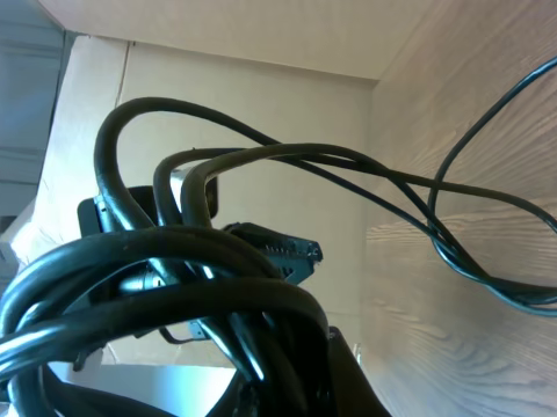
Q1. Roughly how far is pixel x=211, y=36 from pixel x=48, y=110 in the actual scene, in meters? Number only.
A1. 3.293

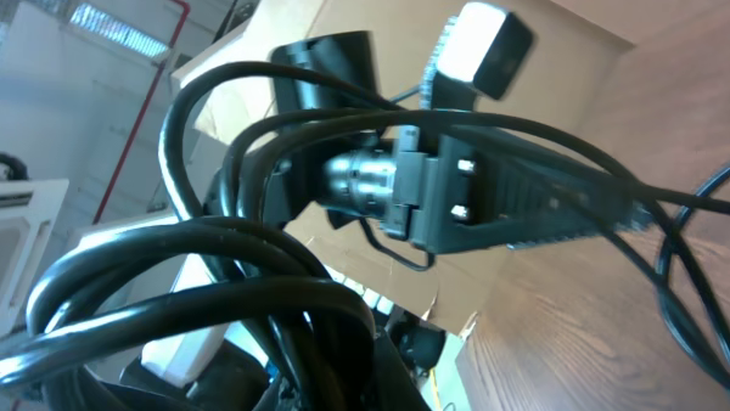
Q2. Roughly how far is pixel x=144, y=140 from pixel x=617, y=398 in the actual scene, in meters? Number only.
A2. 3.592

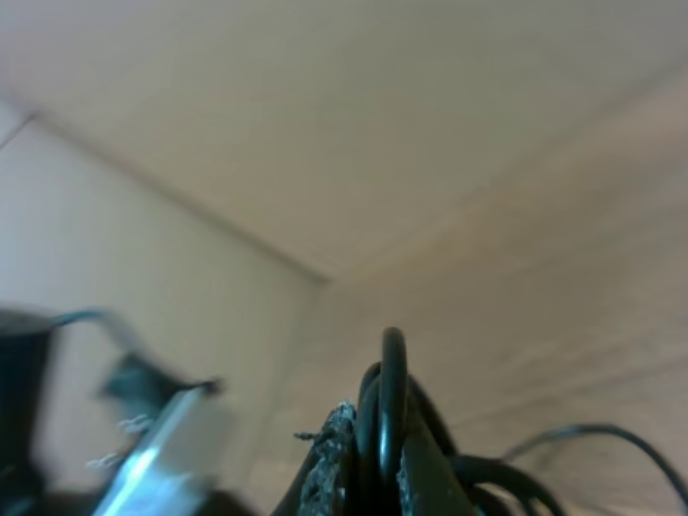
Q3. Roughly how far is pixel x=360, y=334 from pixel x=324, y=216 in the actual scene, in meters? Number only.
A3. 0.213

